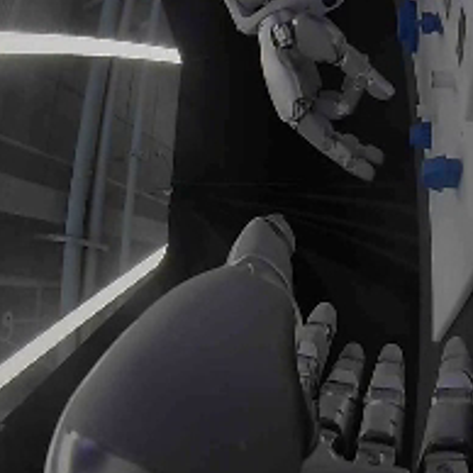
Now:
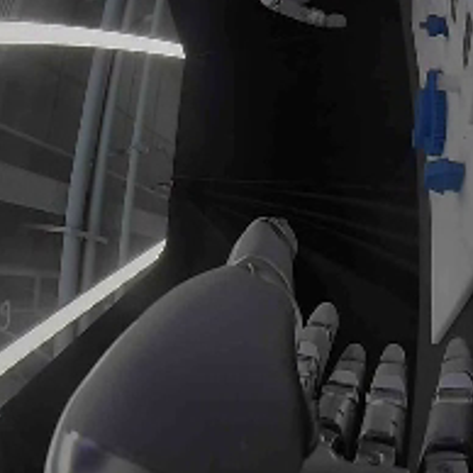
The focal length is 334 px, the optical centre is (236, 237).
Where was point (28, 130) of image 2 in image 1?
[26, 140]
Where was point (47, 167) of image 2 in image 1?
[46, 176]
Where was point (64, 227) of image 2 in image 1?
[65, 236]
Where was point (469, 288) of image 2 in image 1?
[468, 285]
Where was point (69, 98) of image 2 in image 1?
[67, 107]
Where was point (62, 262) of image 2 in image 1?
[63, 271]
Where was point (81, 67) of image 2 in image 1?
[79, 75]
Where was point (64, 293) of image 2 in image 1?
[66, 302]
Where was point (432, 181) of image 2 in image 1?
[430, 179]
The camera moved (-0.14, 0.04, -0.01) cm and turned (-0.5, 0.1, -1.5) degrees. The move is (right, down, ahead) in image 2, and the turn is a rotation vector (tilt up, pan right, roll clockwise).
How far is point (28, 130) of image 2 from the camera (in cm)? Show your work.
Match in image 1: (26, 140)
Lens distortion: too large to triangulate
Depth ≈ 182.6 cm
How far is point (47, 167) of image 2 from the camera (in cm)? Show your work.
Match in image 1: (46, 176)
Lens distortion: too large to triangulate
Depth ≈ 198.7 cm
